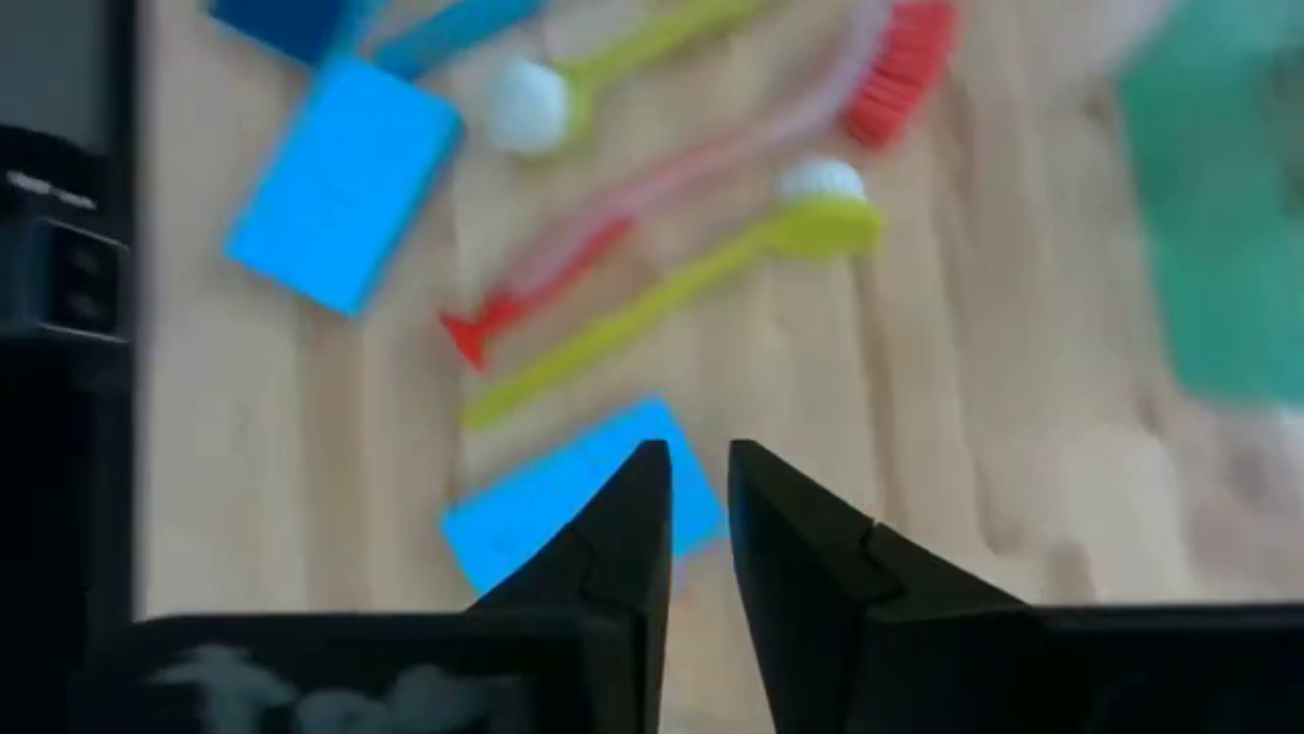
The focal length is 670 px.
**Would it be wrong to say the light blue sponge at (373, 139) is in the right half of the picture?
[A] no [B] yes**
B

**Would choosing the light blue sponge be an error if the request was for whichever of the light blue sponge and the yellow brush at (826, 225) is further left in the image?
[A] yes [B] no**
B

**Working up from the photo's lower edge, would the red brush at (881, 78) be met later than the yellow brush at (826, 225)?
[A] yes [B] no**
A

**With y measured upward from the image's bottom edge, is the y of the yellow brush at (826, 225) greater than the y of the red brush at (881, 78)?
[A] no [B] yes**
A

